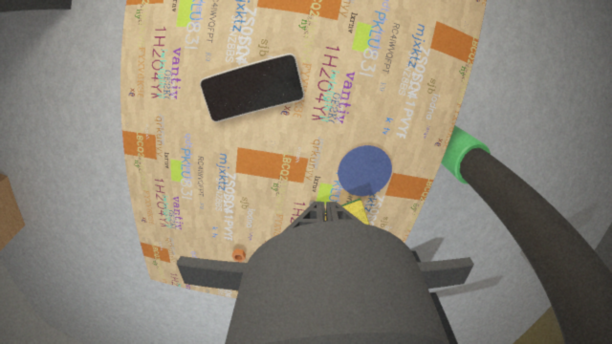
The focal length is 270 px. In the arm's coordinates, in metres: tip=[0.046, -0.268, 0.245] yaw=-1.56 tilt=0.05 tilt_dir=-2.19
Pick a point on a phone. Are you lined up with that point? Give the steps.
Phone: pixel (252, 87)
Spot straight below the gripper: (308, 105)
Error right in the picture ≈ -0.086 m
Error up in the picture ≈ 0.031 m
Picture right, in the arm's axes = (cos(yaw), sin(yaw)) = (cos(-1.56), sin(-1.56)) = (0.011, -1.000)
Picture up, in the arm's axes = (-sin(yaw), cos(yaw)) = (1.000, 0.011)
Move = error right · picture right + error up · picture up = -0.086 · (0.011, -1.000) + 0.031 · (1.000, 0.011) = (0.030, 0.086) m
New position = tip + move = (0.046, -0.268) + (0.030, 0.086) = (0.076, -0.182) m
Distance to move = √(0.030² + 0.086²) = 0.091 m
Lined up (within 0.02 m)? 0.091 ≥ 0.02, so no
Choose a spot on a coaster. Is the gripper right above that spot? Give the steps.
Coaster: pixel (364, 170)
Spot straight below the gripper: (308, 105)
Error right in the picture ≈ 0.100 m
Error up in the picture ≈ -0.114 m
Picture right, in the arm's axes = (cos(yaw), sin(yaw)) = (cos(-1.56), sin(-1.56)) = (0.011, -1.000)
Picture up, in the arm's axes = (-sin(yaw), cos(yaw)) = (1.000, 0.011)
Move = error right · picture right + error up · picture up = 0.100 · (0.011, -1.000) + (-0.114) · (1.000, 0.011) = (-0.113, -0.101) m
New position = tip + move = (0.046, -0.268) + (-0.113, -0.101) = (-0.067, -0.369) m
Distance to move = √((-0.113)² + (-0.101)²) = 0.152 m
Lined up (within 0.02 m)? 0.152 ≥ 0.02, so no
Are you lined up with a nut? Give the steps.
Nut: pixel (237, 253)
Spot straight below the gripper: (308, 105)
Error right in the picture ≈ -0.147 m
Error up in the picture ≈ -0.304 m
Picture right, in the arm's axes = (cos(yaw), sin(yaw)) = (cos(-1.56), sin(-1.56)) = (0.011, -1.000)
Picture up, in the arm's axes = (-sin(yaw), cos(yaw)) = (1.000, 0.011)
Move = error right · picture right + error up · picture up = -0.147 · (0.011, -1.000) + (-0.304) · (1.000, 0.011) = (-0.306, 0.144) m
New position = tip + move = (0.046, -0.268) + (-0.306, 0.144) = (-0.260, -0.124) m
Distance to move = √((-0.306)² + 0.144²) = 0.338 m
Lined up (within 0.02 m)? 0.338 ≥ 0.02, so no
